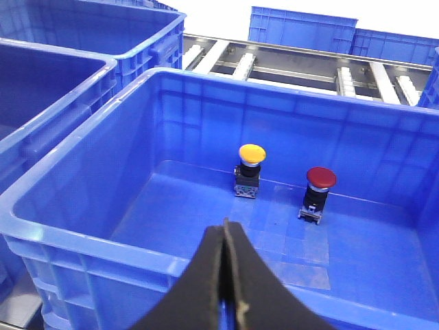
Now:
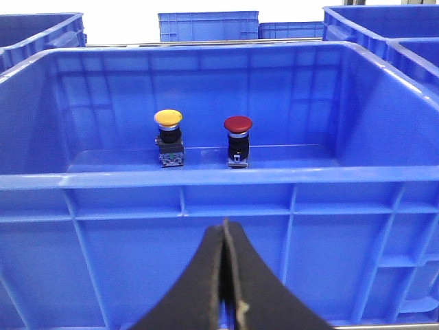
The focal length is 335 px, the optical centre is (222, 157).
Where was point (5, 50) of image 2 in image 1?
[117, 60]
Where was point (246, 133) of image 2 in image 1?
[327, 189]
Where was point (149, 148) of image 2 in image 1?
[226, 172]
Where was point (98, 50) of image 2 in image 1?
[201, 77]
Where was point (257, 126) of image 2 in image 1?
[339, 177]
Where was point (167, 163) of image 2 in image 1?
[241, 193]
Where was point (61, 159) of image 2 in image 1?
[147, 169]
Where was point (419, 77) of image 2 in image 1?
out of view
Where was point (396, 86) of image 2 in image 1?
out of view
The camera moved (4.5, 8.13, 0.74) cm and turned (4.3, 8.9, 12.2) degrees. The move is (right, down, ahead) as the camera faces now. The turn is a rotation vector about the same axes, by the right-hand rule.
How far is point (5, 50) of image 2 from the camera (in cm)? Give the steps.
In image 1: (117, 60)
Lens distortion: small
Corrected for the turn = (117, 60) rotated by (-4.3, -8.9, -12.2) degrees = (42, 112)
Parallax in y = 112 − 50 = 62 px
Pixels from centre = 112 − 157 = -45 px
Depth = (focal length × move down − pixels from centre × move ahead) ÷ parallax = (335 × 8.13 − (-45) × 0.74) ÷ 62 = (2723.55 − (-33.3)) ÷ 62 = 2756.85 ÷ 62 = 44.5 cm
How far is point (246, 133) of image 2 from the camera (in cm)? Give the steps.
In image 1: (327, 189)
Lens distortion: small
Corrected for the turn = (327, 189) rotated by (-4.3, -8.9, -12.2) degrees = (280, 196)
Parallax in y = 196 − 133 = 63 px
Pixels from centre = 196 − 157 = 39 px
Depth = (focal length × move down − pixels from centre × move ahead) ÷ parallax = (335 × 8.13 − 39 × 0.74) ÷ 63 = (2723.55 − 28.86) ÷ 63 = 2694.69 ÷ 63 = 42.8 cm
